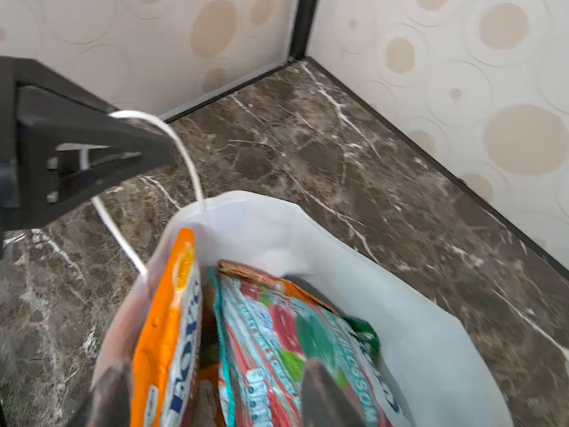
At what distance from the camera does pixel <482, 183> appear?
671 millimetres
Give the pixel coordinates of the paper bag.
<423, 332>
